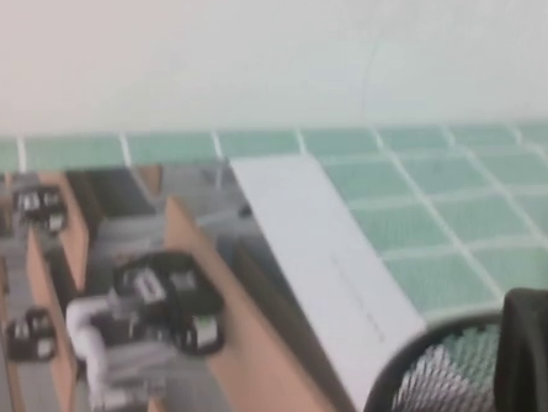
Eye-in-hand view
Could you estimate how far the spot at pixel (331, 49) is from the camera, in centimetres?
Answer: I'd estimate 43.3 cm.
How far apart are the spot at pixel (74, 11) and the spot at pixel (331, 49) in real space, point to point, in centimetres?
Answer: It comes to 14.6 cm.
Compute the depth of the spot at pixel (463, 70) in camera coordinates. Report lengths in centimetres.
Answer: Close to 47.6 cm.
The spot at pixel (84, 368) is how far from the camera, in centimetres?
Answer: It's 26.5 cm away.
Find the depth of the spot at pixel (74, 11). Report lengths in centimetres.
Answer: Around 36.9 cm.
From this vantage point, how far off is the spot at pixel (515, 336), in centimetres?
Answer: Around 10.4 cm.
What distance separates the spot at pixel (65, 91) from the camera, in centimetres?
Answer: The camera is 39.5 cm from the spot at pixel (65, 91).
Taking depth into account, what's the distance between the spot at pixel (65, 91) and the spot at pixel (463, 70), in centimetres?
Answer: I'd say 24.6 cm.
